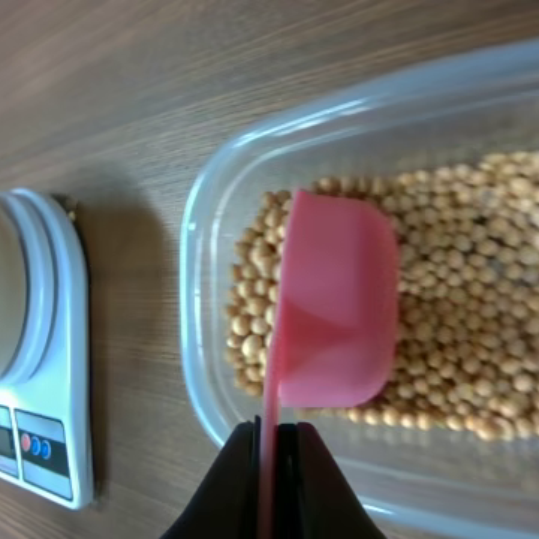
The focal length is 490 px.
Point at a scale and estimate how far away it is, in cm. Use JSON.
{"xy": [30, 409], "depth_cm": 33.7}
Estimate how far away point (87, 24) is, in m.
0.347
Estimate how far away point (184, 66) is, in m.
0.285
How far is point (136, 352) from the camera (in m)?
0.303
